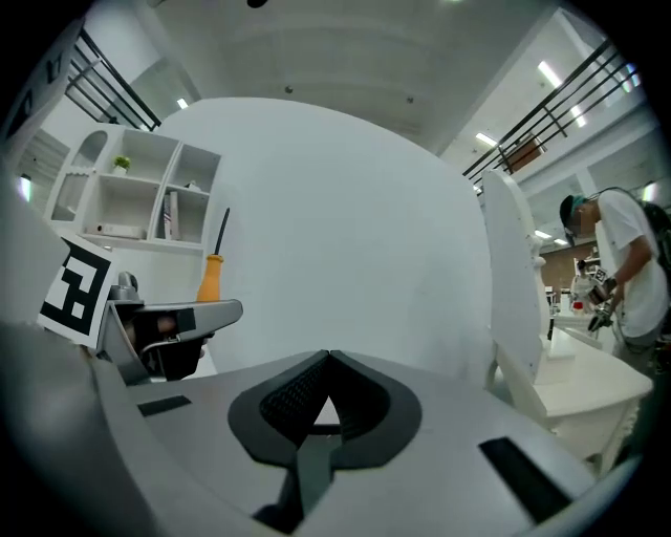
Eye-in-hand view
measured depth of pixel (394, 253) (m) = 0.973
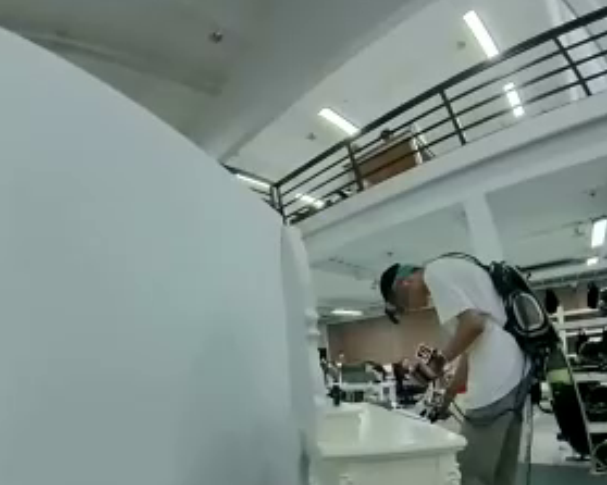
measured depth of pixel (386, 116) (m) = 4.198
